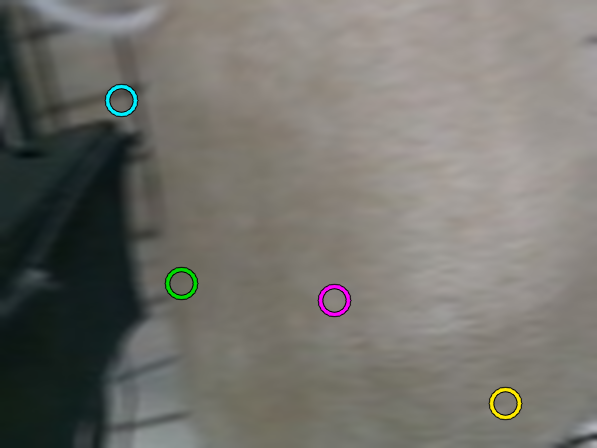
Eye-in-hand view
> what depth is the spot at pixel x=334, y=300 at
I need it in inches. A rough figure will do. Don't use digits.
Four inches.
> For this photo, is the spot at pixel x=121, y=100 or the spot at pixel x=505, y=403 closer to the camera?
The spot at pixel x=505, y=403.
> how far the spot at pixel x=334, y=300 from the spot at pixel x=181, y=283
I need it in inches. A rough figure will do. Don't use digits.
One inch.
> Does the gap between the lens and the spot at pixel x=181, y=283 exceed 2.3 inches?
Yes.
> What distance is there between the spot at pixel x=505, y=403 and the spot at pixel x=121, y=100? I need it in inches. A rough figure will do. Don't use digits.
Three inches.
